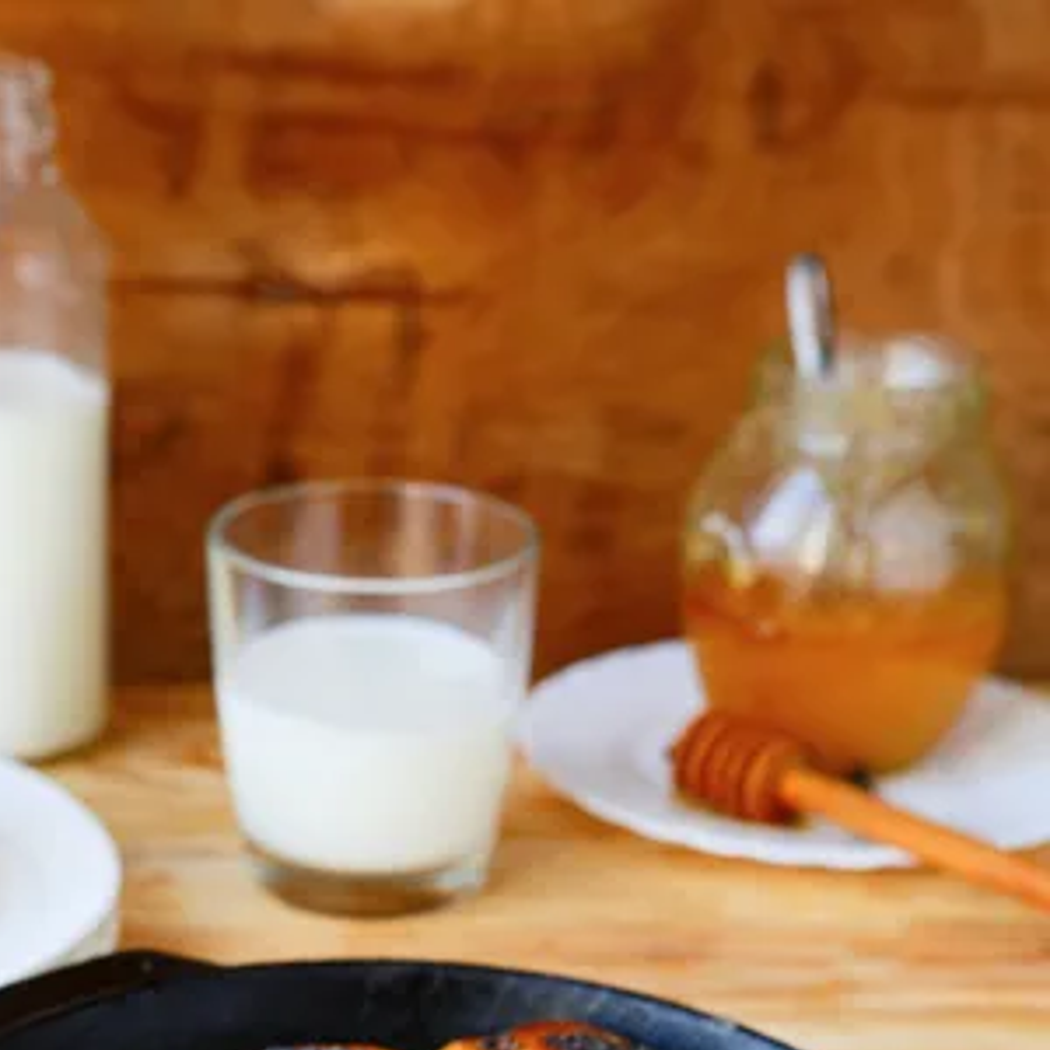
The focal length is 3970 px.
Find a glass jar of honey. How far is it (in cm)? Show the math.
Position in the image: (852, 554)
Opposite edges: (824, 764), (883, 341)
Apparent size = sqrt((883 - 824)^2 + (764 - 341)^2) = 427 px
Real size ≈ 12.0 cm
Depth = focal length * real size / apparent size = 3970 * 12.0 / 427 = 111.6 cm
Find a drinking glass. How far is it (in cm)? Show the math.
Position in the image: (369, 684)
Opposite edges: (365, 911), (376, 481)
Apparent size = sqrt((376 - 365)^2 + (911 - 481)^2) = 430 px
Real size ≈ 11.5 cm
Depth = focal length * real size / apparent size = 3970 * 11.5 / 430 = 106.2 cm
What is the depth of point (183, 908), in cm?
107.2
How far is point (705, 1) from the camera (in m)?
1.137
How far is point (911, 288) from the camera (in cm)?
119.0
